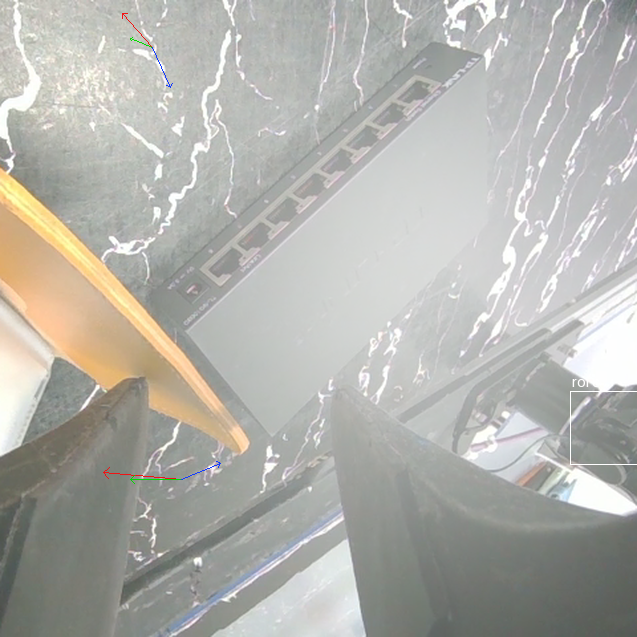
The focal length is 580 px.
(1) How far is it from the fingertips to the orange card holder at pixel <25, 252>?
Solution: The fingertips are 2.4in from the orange card holder at pixel <25, 252>.
